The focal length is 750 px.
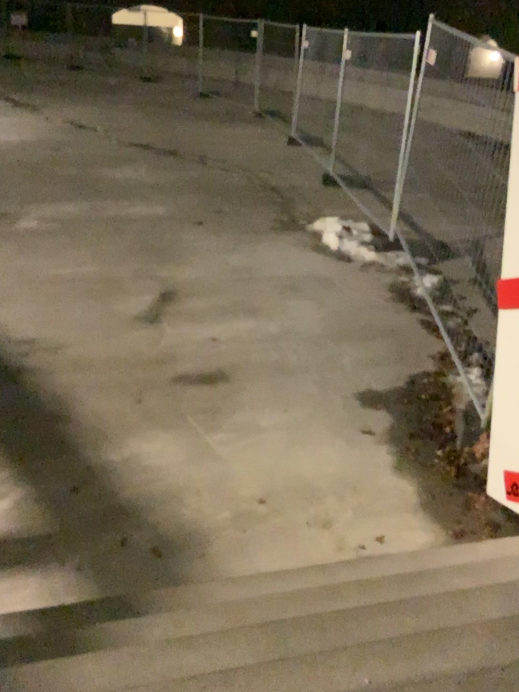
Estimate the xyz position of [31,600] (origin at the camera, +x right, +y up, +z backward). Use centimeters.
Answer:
(-85, -95, -280)

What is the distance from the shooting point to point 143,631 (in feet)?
7.85

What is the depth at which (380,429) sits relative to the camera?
14.3ft

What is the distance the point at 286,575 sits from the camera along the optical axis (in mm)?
2975

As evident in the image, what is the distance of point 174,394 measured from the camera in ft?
14.9

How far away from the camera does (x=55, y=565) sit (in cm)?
312

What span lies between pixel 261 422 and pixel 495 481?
1.35 m

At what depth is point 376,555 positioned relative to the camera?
324 centimetres

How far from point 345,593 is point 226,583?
531 mm

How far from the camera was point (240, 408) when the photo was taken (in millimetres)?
4468

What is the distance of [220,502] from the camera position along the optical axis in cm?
364

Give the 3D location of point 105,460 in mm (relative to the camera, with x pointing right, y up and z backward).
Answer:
(-804, -597, -3884)

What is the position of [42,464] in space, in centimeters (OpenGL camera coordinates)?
(-111, -60, -381)

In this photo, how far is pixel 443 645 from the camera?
2026mm
